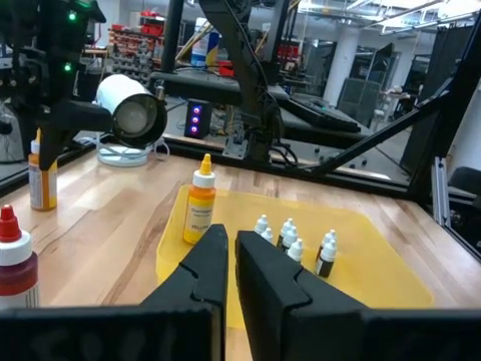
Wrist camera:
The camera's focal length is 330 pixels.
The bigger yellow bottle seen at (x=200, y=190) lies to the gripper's left.
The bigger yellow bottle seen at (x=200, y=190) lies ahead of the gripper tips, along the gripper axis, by 26 centimetres.
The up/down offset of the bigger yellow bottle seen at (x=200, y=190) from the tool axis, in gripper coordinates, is 8 centimetres down.
